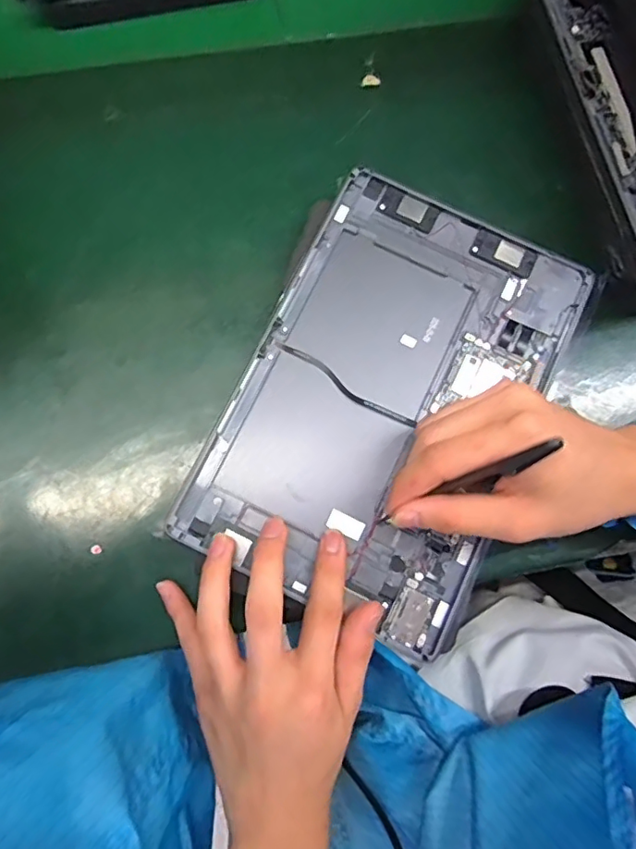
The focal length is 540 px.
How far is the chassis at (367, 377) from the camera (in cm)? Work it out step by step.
Edges: (488, 224), (298, 604)
Actual size: about 25.9 cm
Size in the image = sqrt((488 - 298)^2 + (604 - 224)^2) = 425 px
Depth = focal length * actual size / size in the image = 540 * 25.9 / 425 = 32.9 cm
